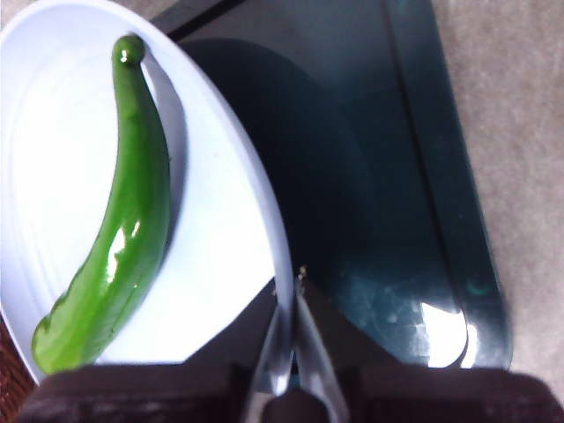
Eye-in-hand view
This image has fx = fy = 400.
**Question:** Tell me the distance between the camera and pixel (x=358, y=297). Use mm.
**Answer:** 147

**Question:** dist pixel (x=55, y=115) to pixel (x=41, y=268)? Use mm.
**Answer:** 89

**Question:** In this picture, how far from the camera is pixel (x=55, y=115)? Use mm.
**Answer:** 188

**Question:** Estimate, in the real 3D scene, the distance from pixel (x=358, y=297) to pixel (x=294, y=152). Use mm.
**Answer:** 59

**Question:** Next, the distance between pixel (x=420, y=234) and pixel (x=334, y=142). Use mm.
**Answer:** 43

**Question:** Taking 300mm as the threshold, is pixel (x=41, y=268) beyond it from the camera?
**Answer:** No.

